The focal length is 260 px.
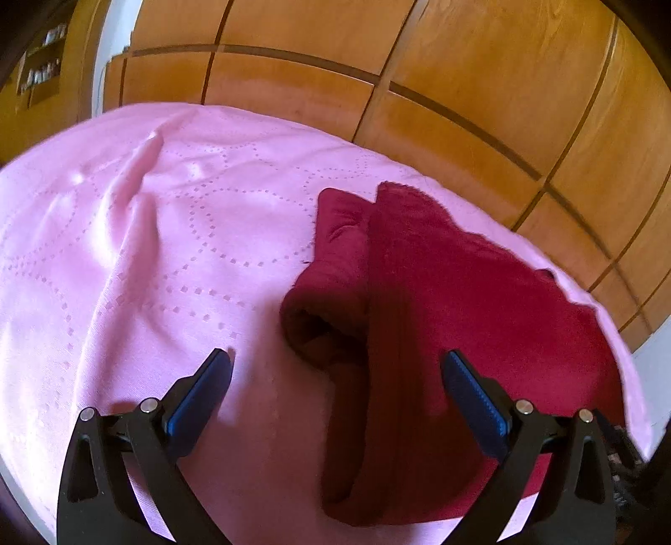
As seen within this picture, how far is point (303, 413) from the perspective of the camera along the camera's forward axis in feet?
0.331

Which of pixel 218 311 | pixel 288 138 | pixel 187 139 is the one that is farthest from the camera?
pixel 288 138

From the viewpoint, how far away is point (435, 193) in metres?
0.361

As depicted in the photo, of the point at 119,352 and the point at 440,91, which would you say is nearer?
the point at 119,352

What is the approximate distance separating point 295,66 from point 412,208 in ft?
1.317

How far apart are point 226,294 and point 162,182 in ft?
0.457

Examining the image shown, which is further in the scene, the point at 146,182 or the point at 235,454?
the point at 146,182

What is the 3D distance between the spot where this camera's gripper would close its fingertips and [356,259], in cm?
5.1

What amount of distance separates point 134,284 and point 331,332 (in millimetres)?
110

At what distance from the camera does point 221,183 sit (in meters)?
0.204

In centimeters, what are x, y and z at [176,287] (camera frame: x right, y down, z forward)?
(-8.5, 0.4, 11.9)

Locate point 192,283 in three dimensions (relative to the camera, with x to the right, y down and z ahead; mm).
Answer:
(-78, 2, 125)

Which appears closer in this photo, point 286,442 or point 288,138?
point 286,442

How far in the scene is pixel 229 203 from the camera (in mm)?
187

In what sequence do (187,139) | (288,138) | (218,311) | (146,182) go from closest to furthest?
(218,311) < (146,182) < (187,139) < (288,138)

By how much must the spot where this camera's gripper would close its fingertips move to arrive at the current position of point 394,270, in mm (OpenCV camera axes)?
(32, -40, 11)

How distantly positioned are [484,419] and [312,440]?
68 mm

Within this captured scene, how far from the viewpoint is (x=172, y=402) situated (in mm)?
64

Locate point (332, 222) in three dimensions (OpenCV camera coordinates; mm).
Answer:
(-2, -40, 179)

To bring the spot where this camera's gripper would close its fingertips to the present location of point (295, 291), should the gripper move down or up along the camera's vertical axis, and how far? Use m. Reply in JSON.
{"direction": "up", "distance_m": 0.029}

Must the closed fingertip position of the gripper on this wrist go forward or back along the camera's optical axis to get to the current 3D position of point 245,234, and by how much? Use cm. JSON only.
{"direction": "forward", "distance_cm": 3.8}

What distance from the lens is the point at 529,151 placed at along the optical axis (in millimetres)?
350

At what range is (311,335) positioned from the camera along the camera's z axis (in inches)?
4.92

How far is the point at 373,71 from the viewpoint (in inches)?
13.37

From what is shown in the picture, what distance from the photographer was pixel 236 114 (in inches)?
13.63

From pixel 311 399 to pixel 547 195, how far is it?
1.926ft

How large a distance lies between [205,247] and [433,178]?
17.40 inches
